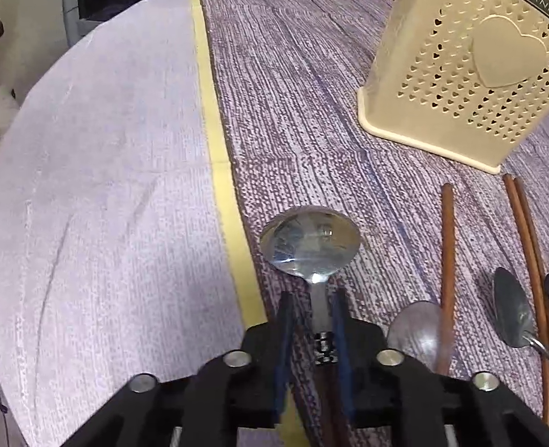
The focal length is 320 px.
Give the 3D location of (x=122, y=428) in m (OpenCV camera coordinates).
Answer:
(-0.035, 0.044, 0.052)

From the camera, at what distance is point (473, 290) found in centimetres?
15.2

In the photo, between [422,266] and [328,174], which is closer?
[422,266]

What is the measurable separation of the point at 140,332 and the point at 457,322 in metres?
0.155

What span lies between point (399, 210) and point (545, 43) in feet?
0.486

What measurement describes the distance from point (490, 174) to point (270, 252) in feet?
0.664

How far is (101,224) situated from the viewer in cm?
14.4

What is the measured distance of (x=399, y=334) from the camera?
13.2 cm

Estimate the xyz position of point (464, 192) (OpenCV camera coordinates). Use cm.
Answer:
(13.5, -2.2, 19.4)

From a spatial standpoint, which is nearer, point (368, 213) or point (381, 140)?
point (368, 213)

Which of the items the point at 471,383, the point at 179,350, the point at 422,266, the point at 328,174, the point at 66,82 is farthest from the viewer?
the point at 66,82

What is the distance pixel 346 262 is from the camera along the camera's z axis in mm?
127

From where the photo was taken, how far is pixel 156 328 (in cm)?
12.2

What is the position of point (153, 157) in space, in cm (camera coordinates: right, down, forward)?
(-7.1, -3.8, 17.1)

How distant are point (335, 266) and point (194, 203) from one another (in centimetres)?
7.9

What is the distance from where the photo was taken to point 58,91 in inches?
7.72

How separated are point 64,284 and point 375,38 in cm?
38.6

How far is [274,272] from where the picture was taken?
0.473 ft

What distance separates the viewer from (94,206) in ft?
0.488

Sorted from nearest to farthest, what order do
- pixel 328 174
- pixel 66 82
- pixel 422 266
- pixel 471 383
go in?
1. pixel 471 383
2. pixel 422 266
3. pixel 328 174
4. pixel 66 82

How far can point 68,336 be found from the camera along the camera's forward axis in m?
0.112

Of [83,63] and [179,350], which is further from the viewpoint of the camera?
[83,63]

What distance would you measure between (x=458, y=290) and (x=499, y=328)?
3.3 centimetres
